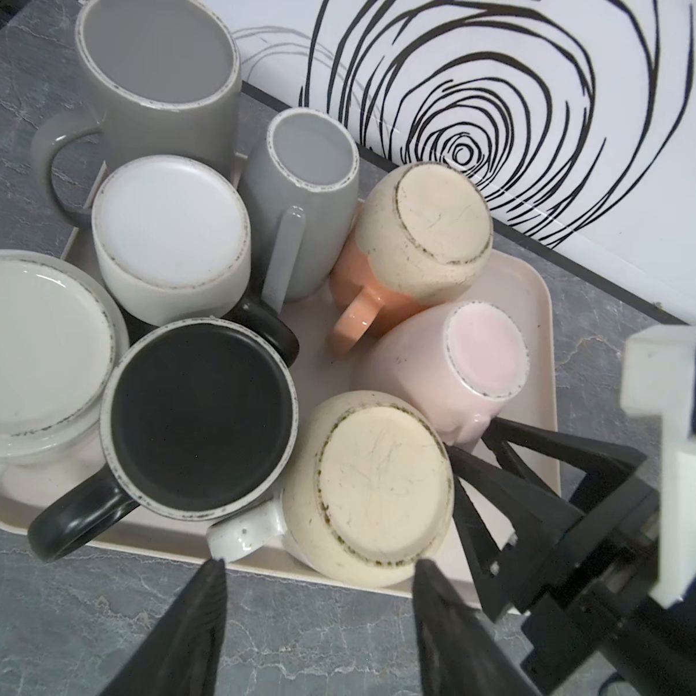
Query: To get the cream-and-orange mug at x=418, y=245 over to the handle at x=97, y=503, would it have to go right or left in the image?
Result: left
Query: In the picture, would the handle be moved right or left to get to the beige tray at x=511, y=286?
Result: right
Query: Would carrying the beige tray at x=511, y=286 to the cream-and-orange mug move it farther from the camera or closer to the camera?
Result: closer
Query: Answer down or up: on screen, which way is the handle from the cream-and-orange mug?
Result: down
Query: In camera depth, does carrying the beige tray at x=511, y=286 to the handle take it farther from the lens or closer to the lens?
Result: closer
